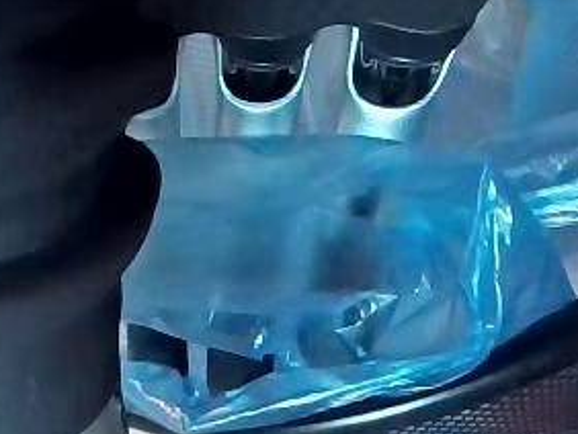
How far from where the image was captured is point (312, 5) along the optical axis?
72 mm

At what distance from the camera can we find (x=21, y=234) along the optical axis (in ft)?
0.181

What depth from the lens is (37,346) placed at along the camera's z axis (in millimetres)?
65

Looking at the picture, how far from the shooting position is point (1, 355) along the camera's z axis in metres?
0.064

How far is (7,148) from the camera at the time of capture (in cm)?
5.0

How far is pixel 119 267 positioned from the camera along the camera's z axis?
2.41 inches

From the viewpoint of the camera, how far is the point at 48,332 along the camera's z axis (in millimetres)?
64

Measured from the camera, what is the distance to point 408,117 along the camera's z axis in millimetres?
124

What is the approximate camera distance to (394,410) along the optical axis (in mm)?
142
